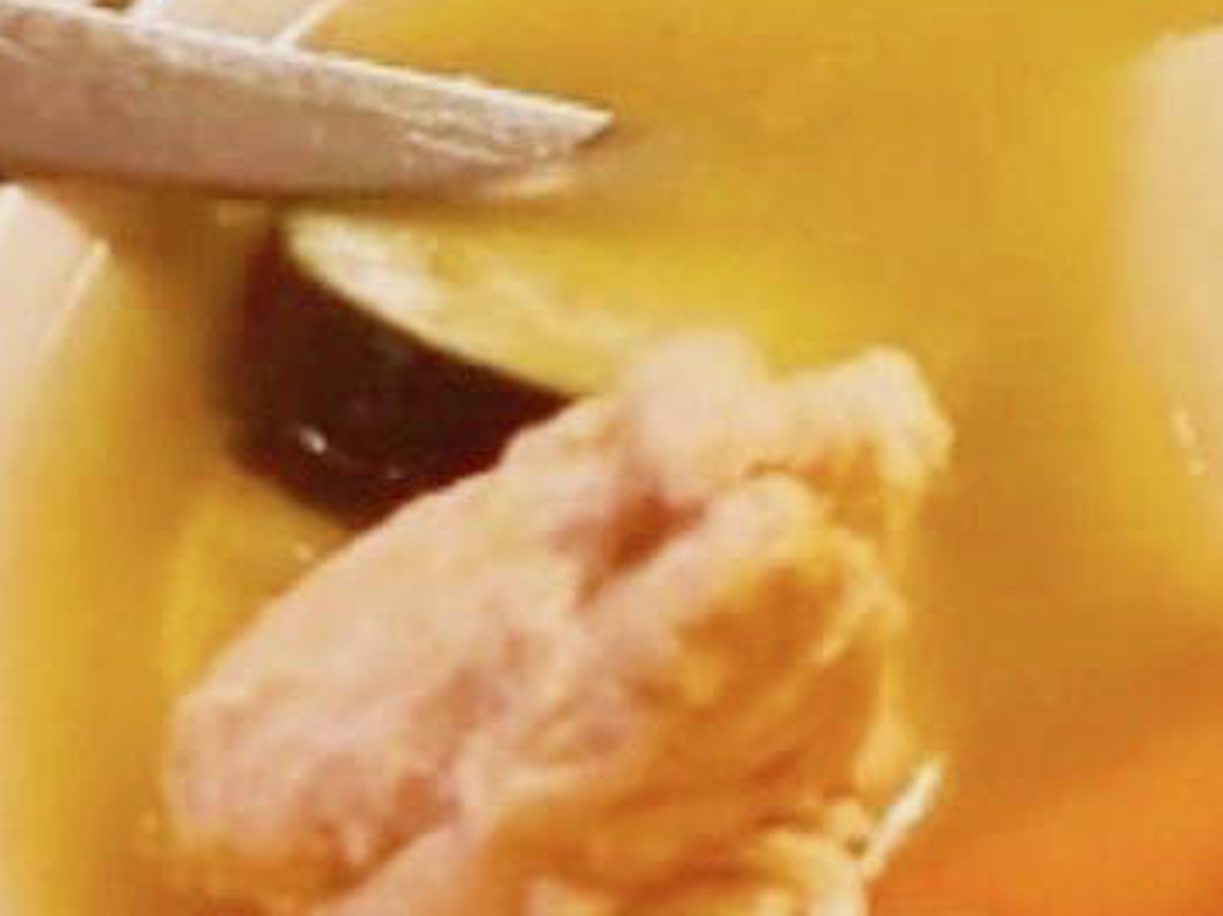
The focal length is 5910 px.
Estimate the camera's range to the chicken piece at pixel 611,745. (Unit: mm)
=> 331 millimetres
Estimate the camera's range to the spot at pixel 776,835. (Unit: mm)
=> 349 millimetres
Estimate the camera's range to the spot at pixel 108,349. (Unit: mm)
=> 390 millimetres
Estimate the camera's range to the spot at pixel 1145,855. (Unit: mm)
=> 373 millimetres
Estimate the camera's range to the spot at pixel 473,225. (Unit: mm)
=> 404 millimetres
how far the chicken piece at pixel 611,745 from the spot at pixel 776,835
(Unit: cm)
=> 2 centimetres
